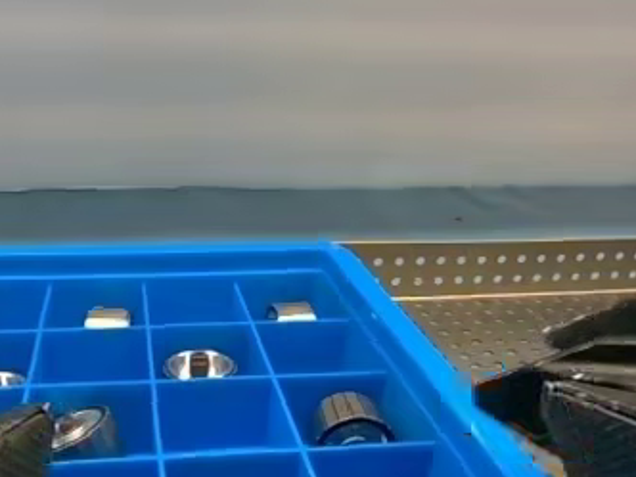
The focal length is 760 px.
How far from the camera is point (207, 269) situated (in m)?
0.405

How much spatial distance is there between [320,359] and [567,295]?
0.809ft

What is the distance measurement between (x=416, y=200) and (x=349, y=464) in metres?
0.463

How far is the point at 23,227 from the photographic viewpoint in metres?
0.579

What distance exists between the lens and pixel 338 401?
30.2 cm

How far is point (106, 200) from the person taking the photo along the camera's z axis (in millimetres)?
649

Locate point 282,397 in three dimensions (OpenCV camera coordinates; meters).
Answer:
(-0.014, 0.064, 0.298)

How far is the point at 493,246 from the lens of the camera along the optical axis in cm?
52.9

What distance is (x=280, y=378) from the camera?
12.28 inches

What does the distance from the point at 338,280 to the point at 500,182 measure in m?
0.405

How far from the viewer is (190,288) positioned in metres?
0.398

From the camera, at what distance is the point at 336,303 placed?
39.3cm

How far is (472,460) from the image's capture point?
0.823ft

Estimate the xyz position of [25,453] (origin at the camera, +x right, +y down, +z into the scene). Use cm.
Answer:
(-3.6, 2.7, 8.8)

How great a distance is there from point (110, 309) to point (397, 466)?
0.164 metres

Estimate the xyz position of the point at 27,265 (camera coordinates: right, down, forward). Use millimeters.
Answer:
(-152, 14, 381)

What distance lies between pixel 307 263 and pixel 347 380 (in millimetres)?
111

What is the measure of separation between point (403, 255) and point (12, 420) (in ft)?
1.429
